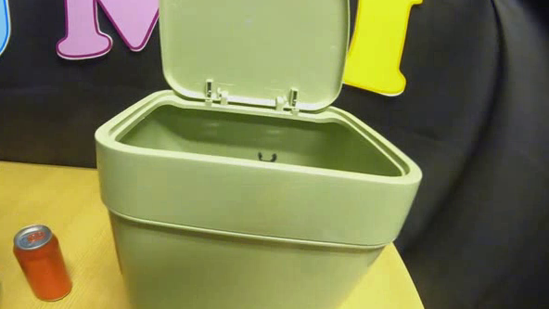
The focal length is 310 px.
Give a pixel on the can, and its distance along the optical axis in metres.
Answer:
[42, 263], 0.246 metres

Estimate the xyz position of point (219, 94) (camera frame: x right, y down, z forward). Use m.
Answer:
(-0.055, -0.074, 0.311)

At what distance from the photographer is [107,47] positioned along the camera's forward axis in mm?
448

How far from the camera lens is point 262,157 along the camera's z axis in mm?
362

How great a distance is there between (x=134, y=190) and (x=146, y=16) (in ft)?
1.433

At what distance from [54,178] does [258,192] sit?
2.195ft

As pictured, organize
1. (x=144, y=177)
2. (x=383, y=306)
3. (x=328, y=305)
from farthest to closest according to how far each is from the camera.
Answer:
1. (x=383, y=306)
2. (x=328, y=305)
3. (x=144, y=177)

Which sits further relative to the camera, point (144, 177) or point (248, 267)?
point (248, 267)

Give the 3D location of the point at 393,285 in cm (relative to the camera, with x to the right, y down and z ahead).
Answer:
(23.3, 23.1, 44.8)

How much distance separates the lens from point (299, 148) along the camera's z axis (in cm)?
35.2

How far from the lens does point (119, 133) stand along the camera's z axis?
0.568 ft

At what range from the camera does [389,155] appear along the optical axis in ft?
0.644

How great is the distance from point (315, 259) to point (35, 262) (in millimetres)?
317

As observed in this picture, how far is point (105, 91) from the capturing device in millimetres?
502

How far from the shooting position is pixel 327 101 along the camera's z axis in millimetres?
328

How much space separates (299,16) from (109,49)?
36.2 cm

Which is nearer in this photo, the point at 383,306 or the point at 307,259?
the point at 307,259

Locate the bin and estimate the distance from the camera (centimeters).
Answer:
(249, 230), 15.2 centimeters

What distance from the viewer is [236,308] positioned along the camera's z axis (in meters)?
0.185
